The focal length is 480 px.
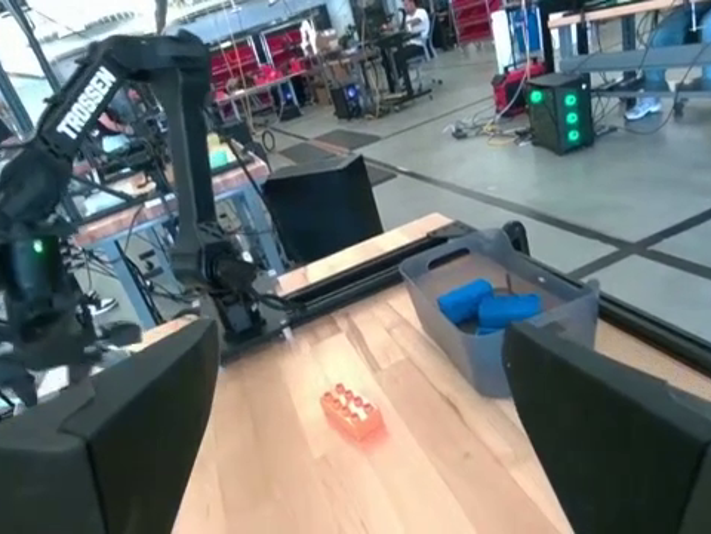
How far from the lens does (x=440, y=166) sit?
13.462 feet

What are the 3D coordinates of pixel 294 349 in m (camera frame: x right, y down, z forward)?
(-0.084, 0.110, 0.640)

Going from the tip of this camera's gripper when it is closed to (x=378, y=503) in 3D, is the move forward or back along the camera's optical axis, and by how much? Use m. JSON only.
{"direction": "forward", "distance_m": 0.290}

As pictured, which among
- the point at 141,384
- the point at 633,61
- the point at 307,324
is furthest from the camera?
the point at 633,61

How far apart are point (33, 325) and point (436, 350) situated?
42.3cm

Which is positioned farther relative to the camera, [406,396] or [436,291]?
[436,291]

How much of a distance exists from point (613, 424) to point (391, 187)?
397.6cm

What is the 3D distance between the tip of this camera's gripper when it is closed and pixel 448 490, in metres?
0.336

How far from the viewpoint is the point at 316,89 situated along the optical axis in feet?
19.188

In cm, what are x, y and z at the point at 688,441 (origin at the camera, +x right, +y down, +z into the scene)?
(4.3, 2.2, 6.4)

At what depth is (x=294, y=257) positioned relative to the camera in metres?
2.868

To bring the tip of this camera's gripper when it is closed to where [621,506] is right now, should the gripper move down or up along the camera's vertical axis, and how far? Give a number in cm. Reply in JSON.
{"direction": "down", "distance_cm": 1.9}

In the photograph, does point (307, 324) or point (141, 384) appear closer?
point (141, 384)

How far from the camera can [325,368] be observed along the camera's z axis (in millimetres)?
585

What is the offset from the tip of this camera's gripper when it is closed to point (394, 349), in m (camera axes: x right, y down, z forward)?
(0.044, 0.081, 0.473)

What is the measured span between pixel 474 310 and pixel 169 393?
527 millimetres

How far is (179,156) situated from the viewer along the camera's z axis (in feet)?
1.939

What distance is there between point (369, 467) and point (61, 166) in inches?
16.30

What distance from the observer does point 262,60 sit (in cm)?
512.3

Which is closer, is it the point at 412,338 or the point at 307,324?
the point at 412,338

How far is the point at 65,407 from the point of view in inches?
2.46

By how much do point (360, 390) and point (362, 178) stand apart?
7.692 feet

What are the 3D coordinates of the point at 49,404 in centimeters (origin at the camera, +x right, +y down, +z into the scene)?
(-4.3, 1.9, 6.4)

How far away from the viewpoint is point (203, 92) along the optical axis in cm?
59.3

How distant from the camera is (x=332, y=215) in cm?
269.7

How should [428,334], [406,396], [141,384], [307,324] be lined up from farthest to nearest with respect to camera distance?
[307,324] → [428,334] → [406,396] → [141,384]

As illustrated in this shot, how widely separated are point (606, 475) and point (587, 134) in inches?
158.34
